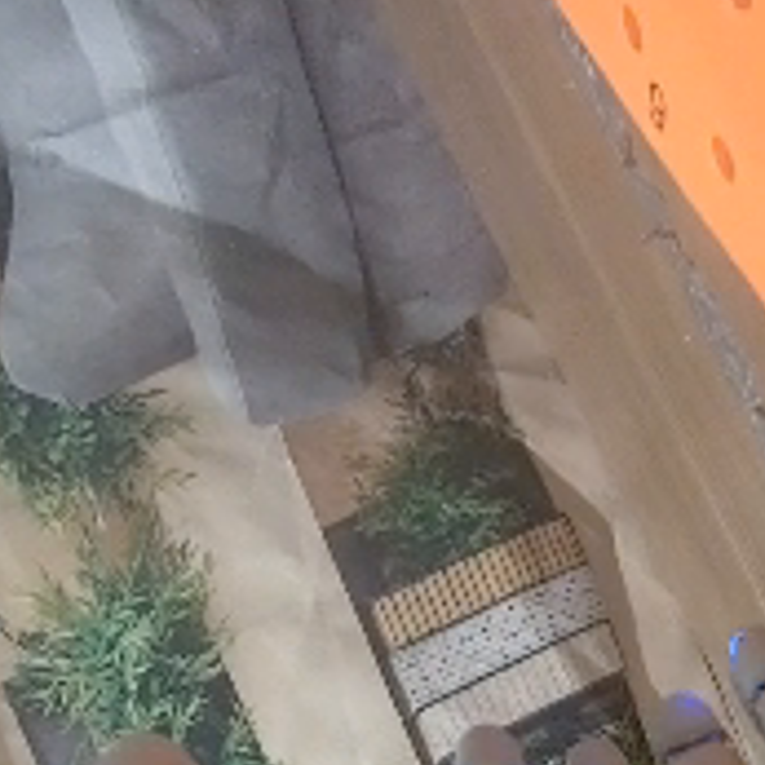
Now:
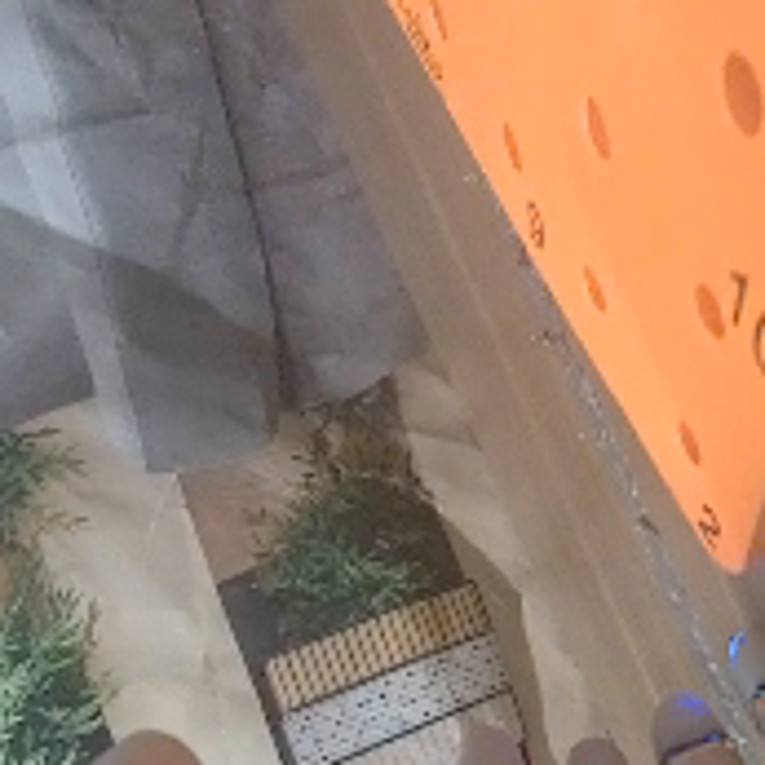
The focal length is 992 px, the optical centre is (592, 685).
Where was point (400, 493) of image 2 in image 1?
[491, 431]
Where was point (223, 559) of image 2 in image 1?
[327, 504]
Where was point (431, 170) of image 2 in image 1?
[523, 90]
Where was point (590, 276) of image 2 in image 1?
[719, 148]
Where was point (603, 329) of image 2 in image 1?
[731, 202]
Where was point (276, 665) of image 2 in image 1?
[382, 605]
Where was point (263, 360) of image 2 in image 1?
[352, 310]
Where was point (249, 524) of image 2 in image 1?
[351, 469]
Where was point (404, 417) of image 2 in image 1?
[491, 357]
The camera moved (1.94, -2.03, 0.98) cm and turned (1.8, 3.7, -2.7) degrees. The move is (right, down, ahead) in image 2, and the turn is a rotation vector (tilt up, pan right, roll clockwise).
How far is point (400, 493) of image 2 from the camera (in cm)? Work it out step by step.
Same point in image 1: (491, 431)
Lens distortion: small, but non-square pixels can throw off triangulation
Estimated depth ~ 54.3 cm
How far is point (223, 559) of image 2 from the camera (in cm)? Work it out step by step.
Same point in image 1: (327, 504)
Lens distortion: small, but non-square pixels can throw off triangulation
Estimated depth ~ 51.6 cm
